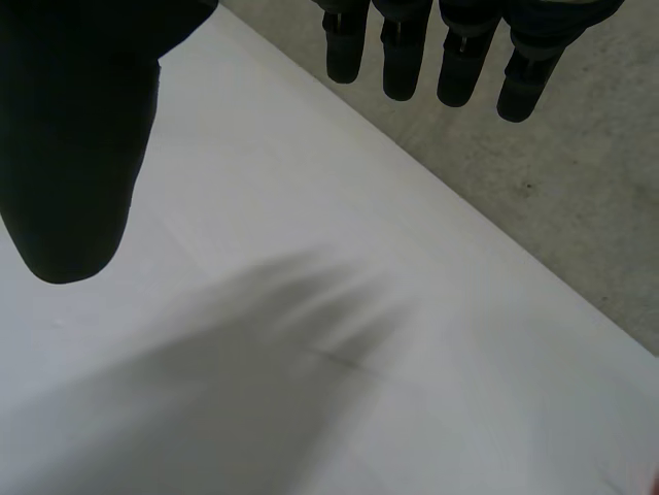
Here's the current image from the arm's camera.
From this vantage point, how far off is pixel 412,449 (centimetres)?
~21.3 centimetres
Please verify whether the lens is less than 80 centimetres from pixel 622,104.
Yes
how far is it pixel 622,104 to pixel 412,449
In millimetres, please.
~565 millimetres
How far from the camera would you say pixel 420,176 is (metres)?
~0.633 metres
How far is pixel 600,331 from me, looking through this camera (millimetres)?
~525 millimetres
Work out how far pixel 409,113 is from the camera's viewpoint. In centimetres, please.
~70.6 centimetres
